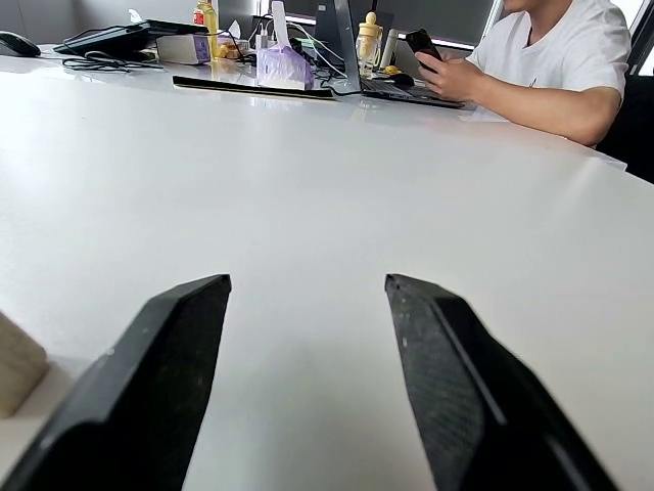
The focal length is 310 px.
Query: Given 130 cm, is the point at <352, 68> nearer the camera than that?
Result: Yes.
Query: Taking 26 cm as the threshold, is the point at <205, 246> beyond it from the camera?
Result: No.
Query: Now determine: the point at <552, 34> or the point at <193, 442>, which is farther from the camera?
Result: In terms of distance to the camera, between the point at <552, 34> and the point at <193, 442> the larger belongs to the point at <552, 34>.
